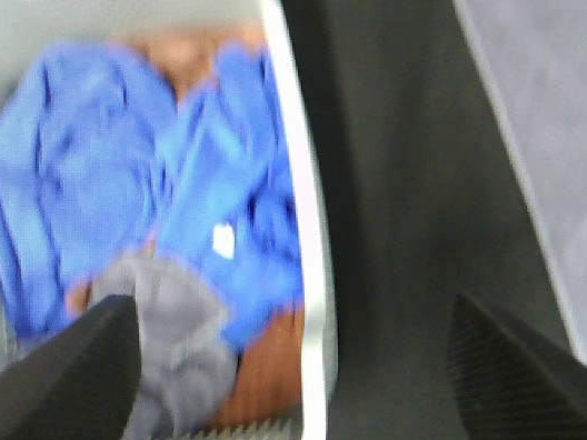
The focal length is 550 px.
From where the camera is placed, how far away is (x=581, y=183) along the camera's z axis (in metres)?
0.425

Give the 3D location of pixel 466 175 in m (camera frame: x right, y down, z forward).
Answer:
(0.140, -0.037, 0.443)

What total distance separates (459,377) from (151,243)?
1.042ft

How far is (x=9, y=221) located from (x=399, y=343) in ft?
1.012

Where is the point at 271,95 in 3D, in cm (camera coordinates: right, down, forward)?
(-1.6, -9.3, 40.3)

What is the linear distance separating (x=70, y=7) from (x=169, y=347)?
0.272 m

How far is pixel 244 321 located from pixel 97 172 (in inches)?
6.32

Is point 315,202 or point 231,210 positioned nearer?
point 315,202

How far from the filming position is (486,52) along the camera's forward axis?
455 millimetres

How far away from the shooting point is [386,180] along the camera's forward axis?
0.455m

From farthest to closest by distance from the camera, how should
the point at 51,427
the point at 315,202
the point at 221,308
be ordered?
the point at 221,308 > the point at 315,202 > the point at 51,427

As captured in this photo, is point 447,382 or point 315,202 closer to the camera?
point 315,202

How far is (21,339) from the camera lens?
0.409 metres

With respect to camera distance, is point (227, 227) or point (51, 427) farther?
point (227, 227)

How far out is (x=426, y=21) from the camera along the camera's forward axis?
47.0cm

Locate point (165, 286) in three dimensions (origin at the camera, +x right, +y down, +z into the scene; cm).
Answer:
(-9.0, 4.6, 39.0)

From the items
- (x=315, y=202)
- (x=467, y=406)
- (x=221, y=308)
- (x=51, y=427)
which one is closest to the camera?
(x=51, y=427)

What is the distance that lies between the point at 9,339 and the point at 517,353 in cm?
41.8

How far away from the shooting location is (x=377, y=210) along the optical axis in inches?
17.82

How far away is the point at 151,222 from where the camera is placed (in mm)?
407

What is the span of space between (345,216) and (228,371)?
0.158 metres

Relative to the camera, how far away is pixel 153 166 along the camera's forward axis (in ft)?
1.354

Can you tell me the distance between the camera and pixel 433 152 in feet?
1.480
